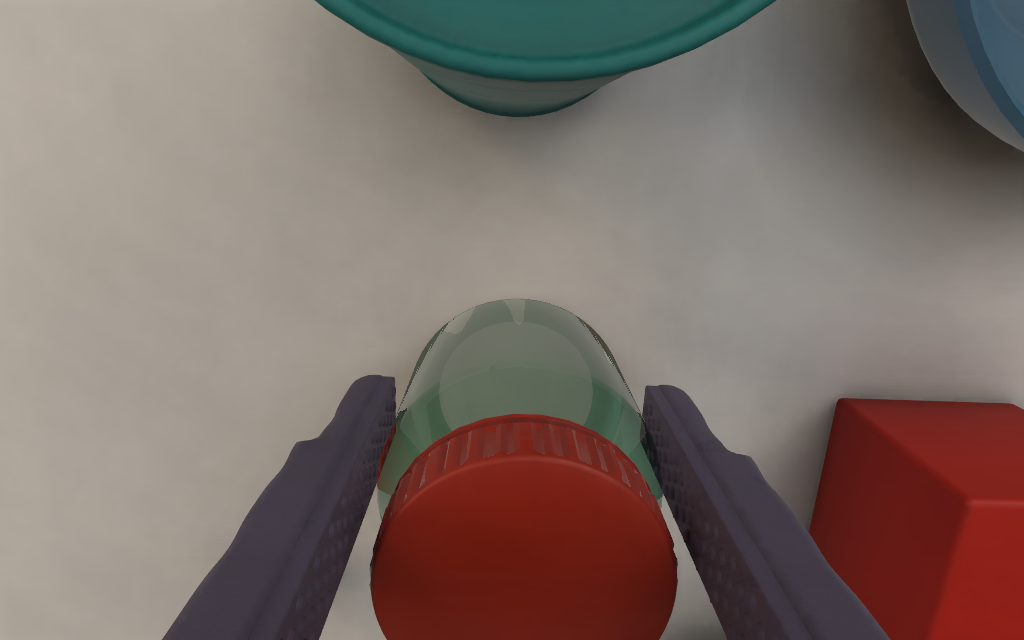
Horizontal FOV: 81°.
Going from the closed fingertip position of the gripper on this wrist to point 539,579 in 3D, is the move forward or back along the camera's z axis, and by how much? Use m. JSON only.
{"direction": "back", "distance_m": 0.055}

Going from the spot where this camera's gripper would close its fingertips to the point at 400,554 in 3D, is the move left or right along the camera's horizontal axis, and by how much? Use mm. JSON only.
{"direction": "left", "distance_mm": 22}

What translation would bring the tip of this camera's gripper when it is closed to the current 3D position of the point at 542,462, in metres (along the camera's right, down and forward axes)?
(0.003, 0.000, -0.062)

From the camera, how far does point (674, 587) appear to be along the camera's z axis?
0.11 meters

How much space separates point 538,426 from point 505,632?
0.130 feet

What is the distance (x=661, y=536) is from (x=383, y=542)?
0.05 metres

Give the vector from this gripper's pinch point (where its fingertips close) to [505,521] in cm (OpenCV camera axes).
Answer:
(-0.3, 1.2, -5.9)

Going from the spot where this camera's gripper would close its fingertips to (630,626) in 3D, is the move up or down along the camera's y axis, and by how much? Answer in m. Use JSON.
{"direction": "down", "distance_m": 0.034}

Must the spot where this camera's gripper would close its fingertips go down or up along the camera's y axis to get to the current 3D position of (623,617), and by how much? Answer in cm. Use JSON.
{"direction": "down", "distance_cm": 3.2}

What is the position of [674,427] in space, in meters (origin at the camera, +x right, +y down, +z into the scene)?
(0.038, 0.025, 0.140)

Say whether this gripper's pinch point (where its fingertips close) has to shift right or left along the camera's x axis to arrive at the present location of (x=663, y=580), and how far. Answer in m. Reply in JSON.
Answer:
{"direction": "right", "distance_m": 0.026}

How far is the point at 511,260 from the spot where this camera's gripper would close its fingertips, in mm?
47

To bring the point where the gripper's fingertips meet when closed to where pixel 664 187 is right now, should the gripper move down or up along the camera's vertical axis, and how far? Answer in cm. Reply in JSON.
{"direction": "up", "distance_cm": 6.4}

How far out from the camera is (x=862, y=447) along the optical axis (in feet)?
0.60

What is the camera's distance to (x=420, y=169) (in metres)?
0.18

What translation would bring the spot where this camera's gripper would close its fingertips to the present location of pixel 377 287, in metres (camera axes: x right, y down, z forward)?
(-0.044, -0.034, 0.021)

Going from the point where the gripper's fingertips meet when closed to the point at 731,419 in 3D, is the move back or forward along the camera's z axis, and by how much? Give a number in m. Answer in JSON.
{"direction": "forward", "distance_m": 0.035}

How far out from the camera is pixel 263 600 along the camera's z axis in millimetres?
83

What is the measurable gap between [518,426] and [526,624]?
0.04 m

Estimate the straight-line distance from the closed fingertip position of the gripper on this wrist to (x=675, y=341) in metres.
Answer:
0.06
